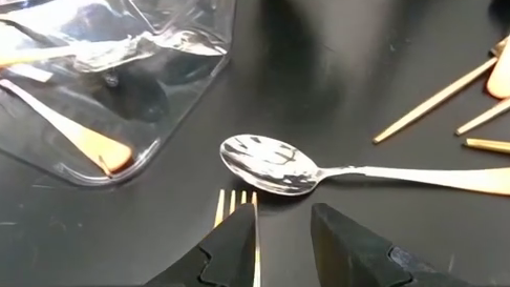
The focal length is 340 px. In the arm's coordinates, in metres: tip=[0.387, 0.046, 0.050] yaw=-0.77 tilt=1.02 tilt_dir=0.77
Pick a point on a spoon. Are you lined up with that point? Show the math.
Spoon: pixel (269, 163)
Where the gripper would land if lowered straight down: (271, 274)
Error right in the picture ≈ -0.001 m
Error up in the picture ≈ 0.048 m
Picture right, in the arm's axes = (cos(yaw), sin(yaw)) = (cos(-0.77), sin(-0.77)) = (0.718, -0.696)
Picture up, in the arm's axes = (-sin(yaw), cos(yaw)) = (0.696, 0.718)
Move = error right · picture right + error up · picture up = -0.001 · (0.718, -0.696) + 0.048 · (0.696, 0.718) = (0.033, 0.035) m
New position = tip + move = (0.387, 0.046) + (0.033, 0.035) = (0.420, 0.081) m
Distance to move = √(0.033² + 0.035²) = 0.048 m
Lined up (within 0.02 m)? 0.048 ≥ 0.02, so no
